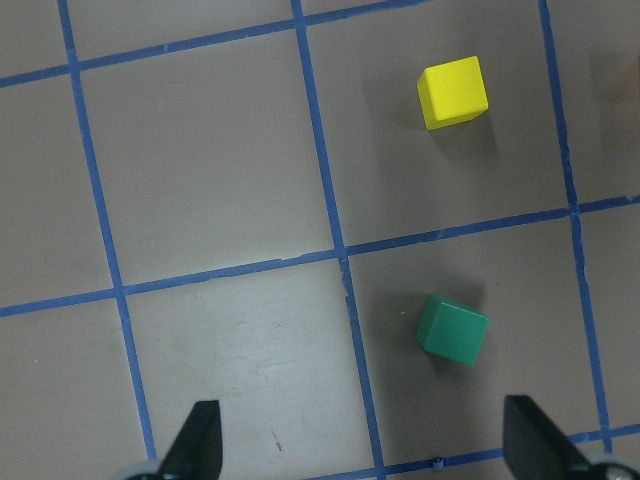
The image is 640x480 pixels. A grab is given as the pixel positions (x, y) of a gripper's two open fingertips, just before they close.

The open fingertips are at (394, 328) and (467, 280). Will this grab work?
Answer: No

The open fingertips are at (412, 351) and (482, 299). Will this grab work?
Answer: Yes

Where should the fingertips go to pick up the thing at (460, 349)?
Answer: [[439, 366], [457, 285]]

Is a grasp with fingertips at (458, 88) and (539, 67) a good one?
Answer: No

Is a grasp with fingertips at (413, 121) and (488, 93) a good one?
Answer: Yes

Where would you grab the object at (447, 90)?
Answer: [[444, 50], [466, 141]]

